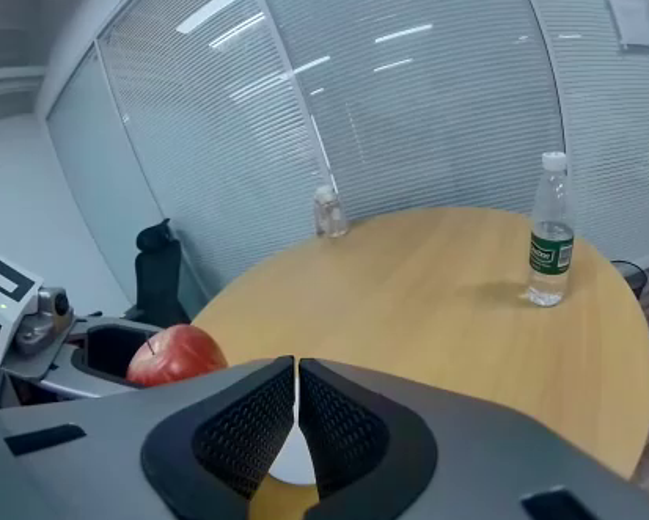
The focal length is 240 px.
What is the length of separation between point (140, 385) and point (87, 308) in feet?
7.62

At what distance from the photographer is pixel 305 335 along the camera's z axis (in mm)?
438

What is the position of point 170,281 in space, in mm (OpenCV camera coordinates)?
(-801, 127, 1095)

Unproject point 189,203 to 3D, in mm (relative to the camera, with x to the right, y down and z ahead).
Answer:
(-754, -312, 1176)

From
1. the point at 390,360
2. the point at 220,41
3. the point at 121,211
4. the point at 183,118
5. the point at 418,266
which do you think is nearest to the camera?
the point at 390,360

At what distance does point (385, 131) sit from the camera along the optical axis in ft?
2.83

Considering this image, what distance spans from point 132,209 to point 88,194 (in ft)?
1.94

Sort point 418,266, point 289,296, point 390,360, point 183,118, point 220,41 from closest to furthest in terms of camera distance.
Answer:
point 390,360, point 418,266, point 289,296, point 220,41, point 183,118

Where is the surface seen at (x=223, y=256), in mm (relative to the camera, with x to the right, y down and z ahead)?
(-581, -13, 1299)

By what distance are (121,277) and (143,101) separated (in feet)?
4.89

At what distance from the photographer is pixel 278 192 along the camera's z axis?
1060mm

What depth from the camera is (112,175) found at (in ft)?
3.90

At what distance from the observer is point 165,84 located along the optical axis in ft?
2.85

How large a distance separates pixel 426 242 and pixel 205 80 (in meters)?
1.16

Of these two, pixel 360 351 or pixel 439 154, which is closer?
pixel 360 351

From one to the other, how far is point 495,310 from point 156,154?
156.7 centimetres

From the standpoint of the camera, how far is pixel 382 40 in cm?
69.5

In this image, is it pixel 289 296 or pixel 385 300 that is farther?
pixel 289 296

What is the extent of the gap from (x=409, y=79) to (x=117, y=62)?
64.23 inches

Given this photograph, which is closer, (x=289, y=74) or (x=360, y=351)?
(x=360, y=351)

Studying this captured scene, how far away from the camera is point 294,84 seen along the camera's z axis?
0.82 metres

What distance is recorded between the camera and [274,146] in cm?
96.4

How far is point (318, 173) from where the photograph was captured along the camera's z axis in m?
0.99
